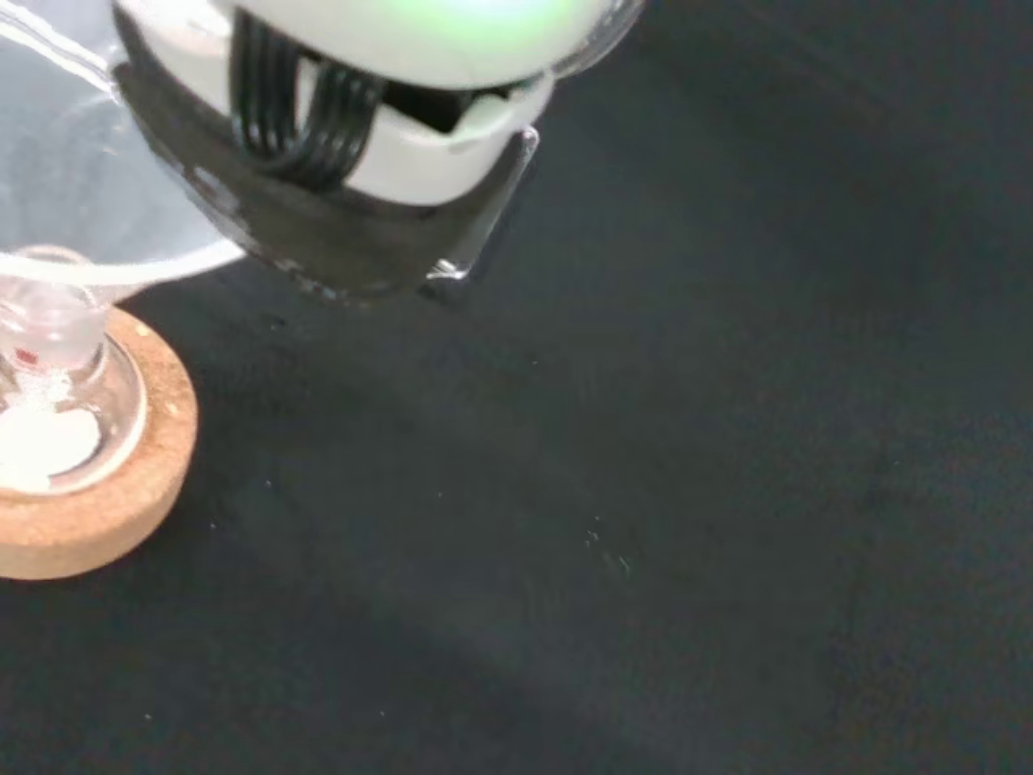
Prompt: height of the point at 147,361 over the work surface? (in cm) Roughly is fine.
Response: 3cm.

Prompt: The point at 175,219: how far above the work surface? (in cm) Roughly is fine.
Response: 12cm.

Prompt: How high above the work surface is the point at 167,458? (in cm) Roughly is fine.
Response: 3cm.

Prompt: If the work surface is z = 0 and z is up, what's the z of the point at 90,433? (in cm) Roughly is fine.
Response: 4cm.

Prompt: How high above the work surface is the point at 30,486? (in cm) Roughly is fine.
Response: 3cm.

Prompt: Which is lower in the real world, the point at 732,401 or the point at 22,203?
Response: The point at 732,401.

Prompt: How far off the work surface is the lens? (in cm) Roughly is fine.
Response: 31cm.

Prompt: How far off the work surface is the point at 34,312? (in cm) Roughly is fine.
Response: 10cm.

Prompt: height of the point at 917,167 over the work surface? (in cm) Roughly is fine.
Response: 0cm.

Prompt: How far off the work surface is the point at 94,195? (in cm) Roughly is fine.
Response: 11cm.

